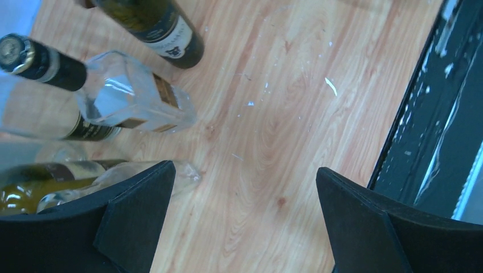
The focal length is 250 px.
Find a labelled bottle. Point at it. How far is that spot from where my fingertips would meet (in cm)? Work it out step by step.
Where the fingertips would meet: pixel (244, 169), depth ≈ 14.9 cm
Labelled bottle: pixel (128, 99), depth ≈ 25.2 cm
Forward = object depth − fingertip depth = 25.2 − 14.9 = 10.3 cm
Right of the fingertips ≈ -12.0 cm
Down from the fingertips ≈ -6.0 cm
Distance = √(forward² + right² + down²) = √(10.3² + (-12.0)² + (-6.0)²) = 16.9 cm
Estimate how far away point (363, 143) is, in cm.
39.4
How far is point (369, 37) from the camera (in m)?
0.400
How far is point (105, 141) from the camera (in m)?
0.461
